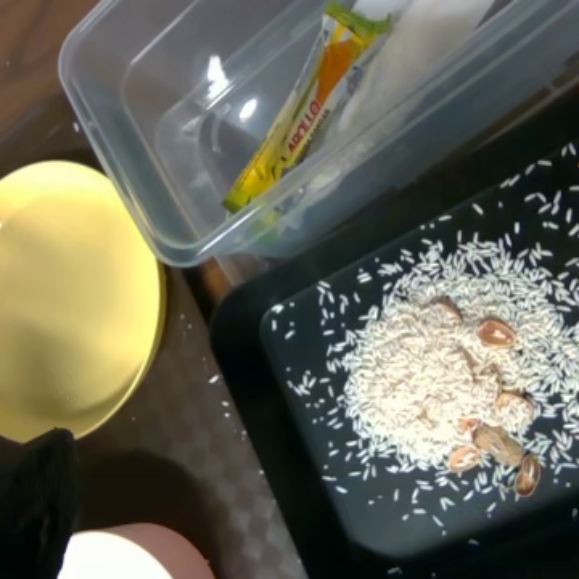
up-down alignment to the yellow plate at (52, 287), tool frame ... Down by 0.077 m
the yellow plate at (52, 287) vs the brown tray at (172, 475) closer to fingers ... The brown tray
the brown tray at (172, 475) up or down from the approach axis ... Down
